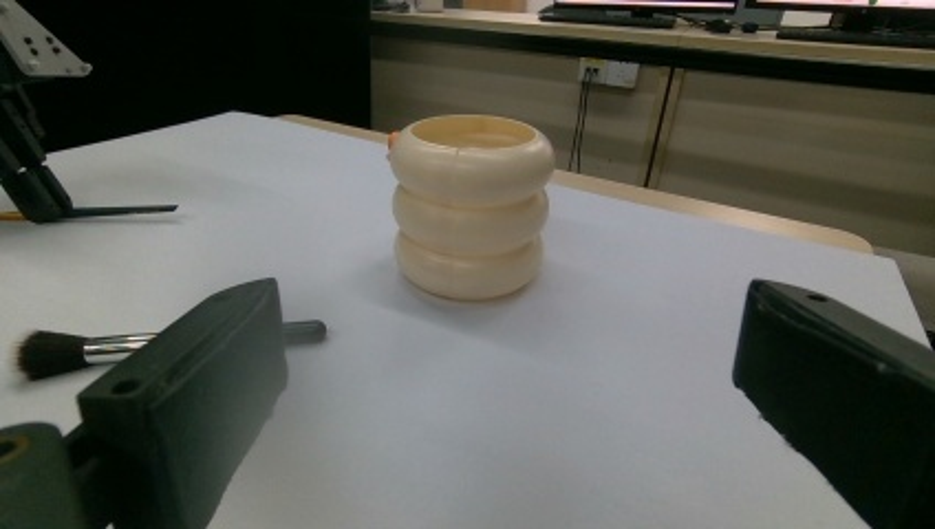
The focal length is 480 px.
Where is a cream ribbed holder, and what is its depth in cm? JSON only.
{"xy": [473, 162], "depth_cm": 26.1}
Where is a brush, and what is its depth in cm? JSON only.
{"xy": [54, 353], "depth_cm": 23.8}
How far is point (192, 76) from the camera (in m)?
0.979
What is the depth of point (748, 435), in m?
0.223
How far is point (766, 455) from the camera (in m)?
0.213
